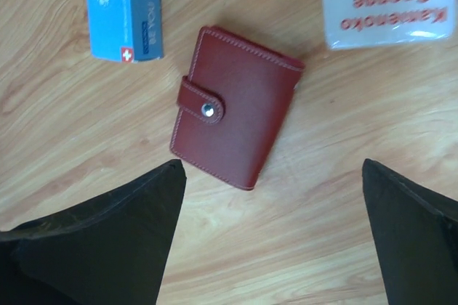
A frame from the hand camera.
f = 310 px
Q1. Tell me how wide the maroon card holder near [238, 83] is.
(1) 7.7cm
(2) 2.8cm
(3) 4.7cm
A1. 1

